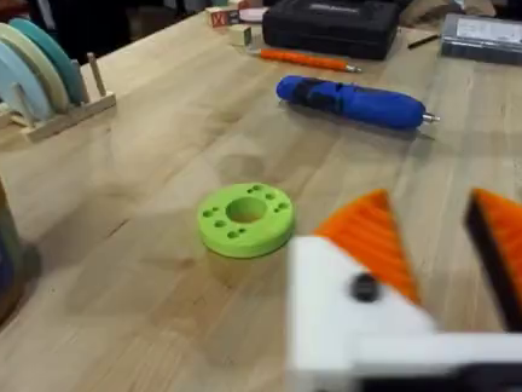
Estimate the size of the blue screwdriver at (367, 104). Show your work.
Real size ≈ 22.3 cm
Endpoints: (277, 87), (439, 119)
Size in pixels = sqrt((439 - 277)^2 + (119 - 87)^2) = 165 px
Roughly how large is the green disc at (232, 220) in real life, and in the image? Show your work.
Real size ≈ 8.5 cm
Endpoints: (198, 220), (294, 220)
Size in pixels = 294 - 198 = 96 px
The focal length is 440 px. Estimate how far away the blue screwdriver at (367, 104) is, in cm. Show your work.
Distance from the camera = focal length * real size / size in pixels = 440 * 22.3 / 165 = 59.5 cm
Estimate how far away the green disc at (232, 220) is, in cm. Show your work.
Distance from the camera = focal length * real size / size in pixels = 440 * 8.5 / 96 = 39.0 cm
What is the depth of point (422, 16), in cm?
101.1
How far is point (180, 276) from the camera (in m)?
0.362
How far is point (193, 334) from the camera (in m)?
0.320
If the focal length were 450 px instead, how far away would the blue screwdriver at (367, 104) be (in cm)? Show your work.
Distance from the camera = focal length * real size / size in pixels = 450 * 22.3 / 165 = 60.8 cm
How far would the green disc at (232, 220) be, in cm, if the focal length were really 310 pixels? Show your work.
Distance from the camera = focal length * real size / size in pixels = 310 * 8.5 / 96 = 27.4 cm
